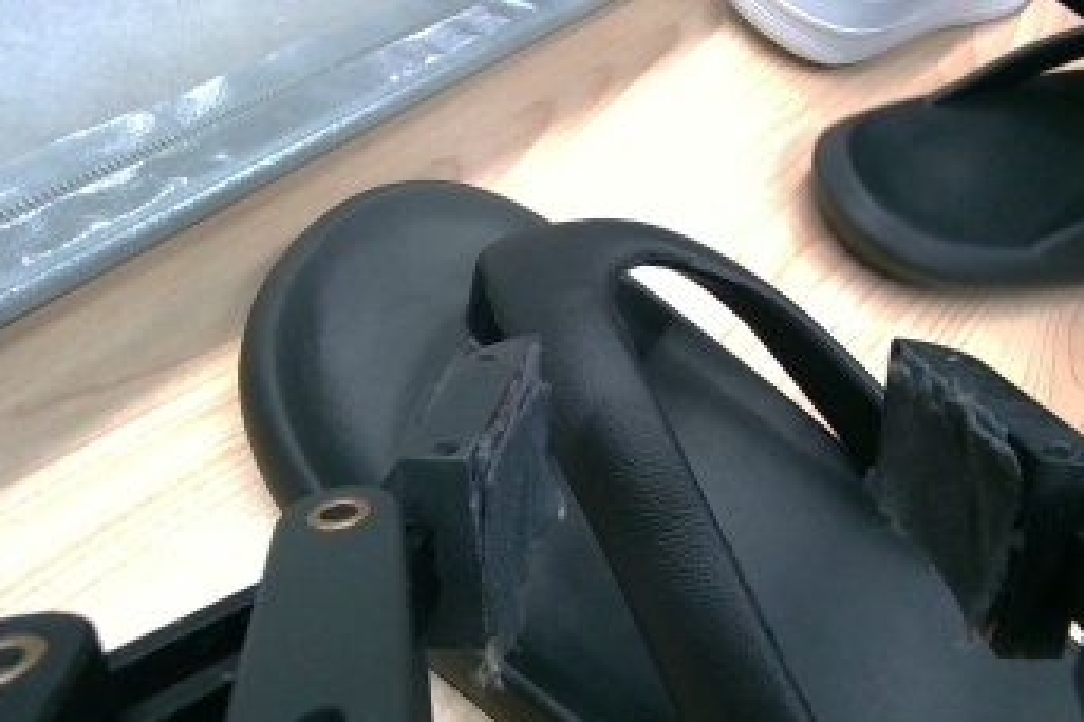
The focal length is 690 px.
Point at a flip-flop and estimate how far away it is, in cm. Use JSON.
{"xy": [733, 625], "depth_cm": 9.6}
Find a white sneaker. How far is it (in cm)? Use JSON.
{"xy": [835, 33], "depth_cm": 29.9}
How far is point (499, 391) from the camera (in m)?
0.085
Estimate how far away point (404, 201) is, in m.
0.204
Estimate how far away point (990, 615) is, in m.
0.080
